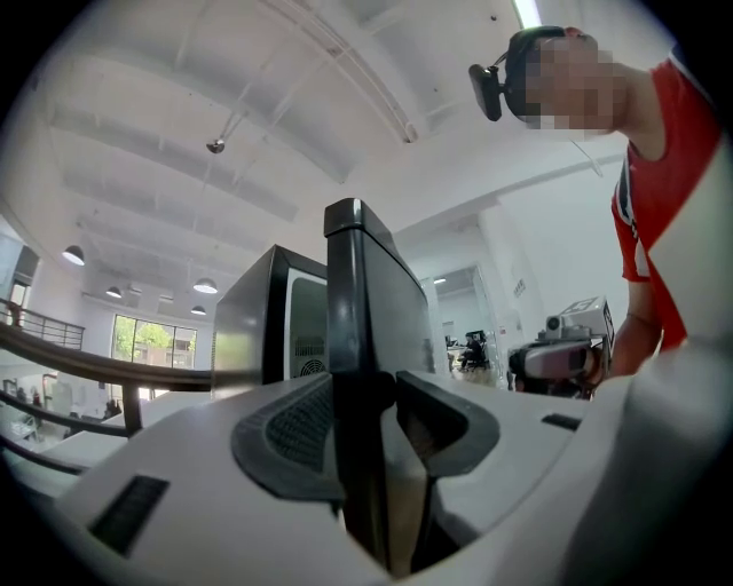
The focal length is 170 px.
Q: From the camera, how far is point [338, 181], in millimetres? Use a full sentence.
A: In camera coordinates, point [338, 181] has a depth of 2487 mm.
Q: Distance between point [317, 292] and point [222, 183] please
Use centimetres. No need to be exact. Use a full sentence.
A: The segment joining point [317, 292] and point [222, 183] has a length of 363 cm.
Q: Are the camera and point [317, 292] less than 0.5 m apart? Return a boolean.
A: True
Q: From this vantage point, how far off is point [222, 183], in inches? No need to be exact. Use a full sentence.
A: Point [222, 183] appears at a camera distance of 88 in.
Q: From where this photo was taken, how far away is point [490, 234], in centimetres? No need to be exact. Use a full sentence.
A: Relative to the camera, point [490, 234] sits at a depth of 220 cm.
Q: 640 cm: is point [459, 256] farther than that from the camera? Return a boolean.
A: False
